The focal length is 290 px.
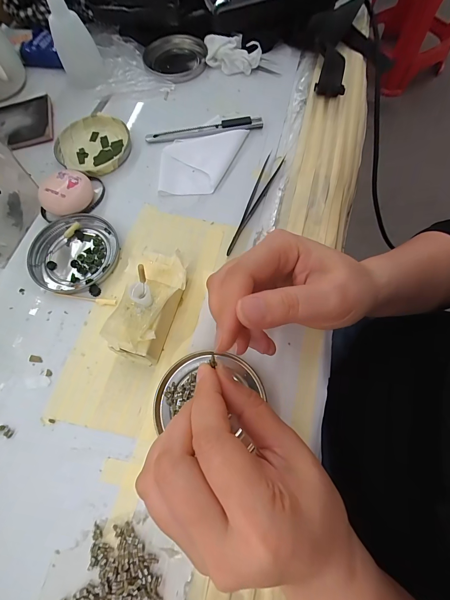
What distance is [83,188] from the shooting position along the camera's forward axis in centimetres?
27.4

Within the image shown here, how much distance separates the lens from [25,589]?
7.24 inches

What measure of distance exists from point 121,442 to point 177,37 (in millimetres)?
460

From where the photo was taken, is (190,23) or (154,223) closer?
(154,223)

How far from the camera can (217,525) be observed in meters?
0.12

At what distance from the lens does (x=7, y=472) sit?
207 mm

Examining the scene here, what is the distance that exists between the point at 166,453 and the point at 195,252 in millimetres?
176

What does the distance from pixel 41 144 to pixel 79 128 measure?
0.04m

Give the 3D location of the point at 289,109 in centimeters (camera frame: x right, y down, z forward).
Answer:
(7.2, -21.5, 32.9)

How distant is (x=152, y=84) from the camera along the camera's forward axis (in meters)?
0.35

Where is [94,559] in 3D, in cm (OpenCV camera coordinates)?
(-8.3, 16.4, 18.4)

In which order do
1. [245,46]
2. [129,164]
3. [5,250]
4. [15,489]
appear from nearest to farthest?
[15,489] < [5,250] < [129,164] < [245,46]

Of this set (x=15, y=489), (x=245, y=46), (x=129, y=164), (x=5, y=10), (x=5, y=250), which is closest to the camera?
(x=15, y=489)

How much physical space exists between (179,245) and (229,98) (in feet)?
0.67

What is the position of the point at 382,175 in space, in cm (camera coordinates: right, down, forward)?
(76.8, -61.0, 142.5)

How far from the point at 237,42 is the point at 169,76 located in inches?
3.51

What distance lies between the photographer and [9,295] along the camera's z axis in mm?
258

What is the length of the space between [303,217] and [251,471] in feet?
0.72

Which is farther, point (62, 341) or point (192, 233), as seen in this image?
point (192, 233)

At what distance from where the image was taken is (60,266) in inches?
13.05

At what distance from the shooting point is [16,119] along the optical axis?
32.9 centimetres

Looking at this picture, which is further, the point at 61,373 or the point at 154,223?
the point at 154,223

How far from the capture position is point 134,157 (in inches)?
12.25
